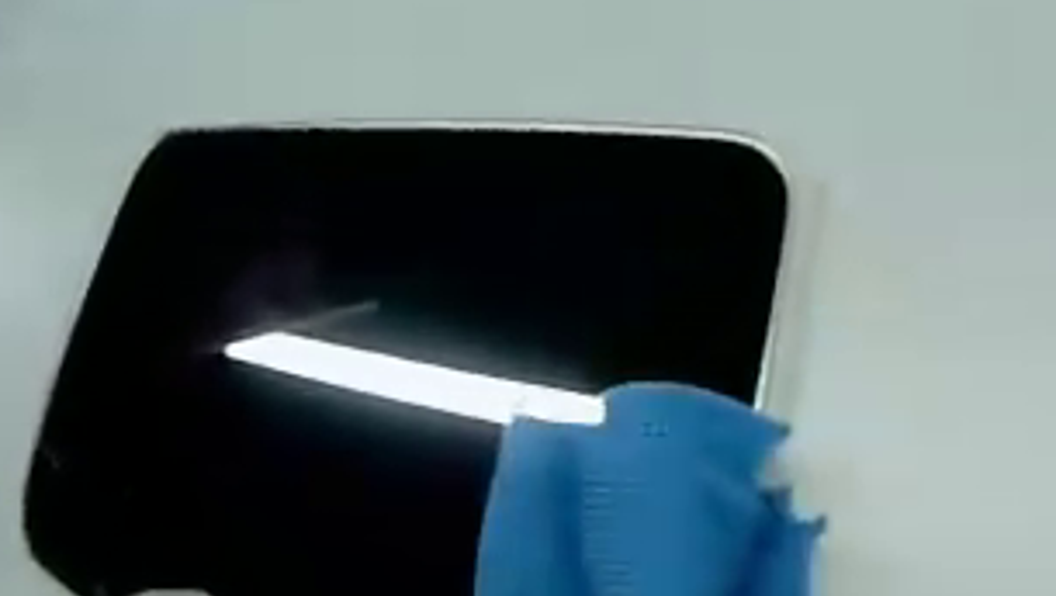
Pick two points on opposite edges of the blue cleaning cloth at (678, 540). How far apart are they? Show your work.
Actual span ≈ 5.7 cm
Edge pixels: (489, 509), (810, 563)
Apparent span = √((810 - 489)² + (563 - 509)²) = 326 px
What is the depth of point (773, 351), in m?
0.143
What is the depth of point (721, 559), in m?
0.107
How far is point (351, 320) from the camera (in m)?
0.171
